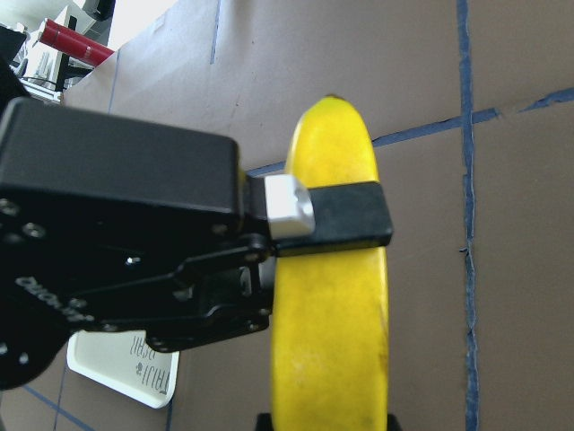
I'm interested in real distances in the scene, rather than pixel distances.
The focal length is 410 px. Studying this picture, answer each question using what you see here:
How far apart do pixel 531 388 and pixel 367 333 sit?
0.231m

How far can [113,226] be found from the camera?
0.372 ft

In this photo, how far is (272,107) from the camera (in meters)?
0.536

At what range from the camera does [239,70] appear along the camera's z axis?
60.7 centimetres

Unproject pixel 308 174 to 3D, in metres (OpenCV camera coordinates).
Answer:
(0.007, -0.013, 0.135)

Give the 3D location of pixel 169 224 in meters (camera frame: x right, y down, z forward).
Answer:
(-0.033, 0.003, 0.114)

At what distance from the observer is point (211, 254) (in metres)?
0.127

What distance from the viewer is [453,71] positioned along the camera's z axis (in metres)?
0.368

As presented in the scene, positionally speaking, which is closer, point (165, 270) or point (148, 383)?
point (165, 270)

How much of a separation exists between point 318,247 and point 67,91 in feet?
4.377

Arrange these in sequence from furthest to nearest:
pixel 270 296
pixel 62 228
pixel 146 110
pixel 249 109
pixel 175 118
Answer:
pixel 146 110 > pixel 175 118 > pixel 249 109 > pixel 270 296 > pixel 62 228

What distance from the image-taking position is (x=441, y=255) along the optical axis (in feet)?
1.123

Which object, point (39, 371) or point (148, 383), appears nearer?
point (39, 371)

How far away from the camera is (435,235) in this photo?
0.350 metres

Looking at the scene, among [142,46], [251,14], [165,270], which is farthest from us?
[142,46]

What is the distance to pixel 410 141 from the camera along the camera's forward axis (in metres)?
0.384

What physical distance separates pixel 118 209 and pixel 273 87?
1.523 ft

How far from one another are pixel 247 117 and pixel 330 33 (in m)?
0.154

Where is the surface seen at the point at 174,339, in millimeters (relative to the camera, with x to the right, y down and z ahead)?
(-48, 53, 174)

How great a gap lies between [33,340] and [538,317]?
29.9cm

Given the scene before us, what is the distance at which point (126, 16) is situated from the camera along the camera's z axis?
1.266 meters

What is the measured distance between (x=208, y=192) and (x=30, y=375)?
102mm

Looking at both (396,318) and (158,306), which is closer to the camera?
(158,306)
